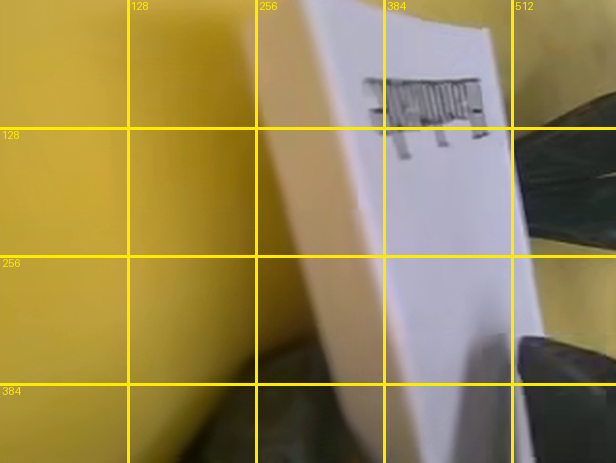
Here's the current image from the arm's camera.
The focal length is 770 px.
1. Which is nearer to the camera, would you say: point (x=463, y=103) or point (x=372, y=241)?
point (x=372, y=241)
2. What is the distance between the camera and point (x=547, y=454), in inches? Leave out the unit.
3.3
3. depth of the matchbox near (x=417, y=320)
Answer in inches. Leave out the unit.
2.9
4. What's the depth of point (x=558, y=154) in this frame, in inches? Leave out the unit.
5.3
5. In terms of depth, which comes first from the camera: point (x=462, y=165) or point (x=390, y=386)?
point (x=390, y=386)
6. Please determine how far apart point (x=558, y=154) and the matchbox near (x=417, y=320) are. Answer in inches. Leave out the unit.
2.9
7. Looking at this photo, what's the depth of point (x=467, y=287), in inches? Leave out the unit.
3.5
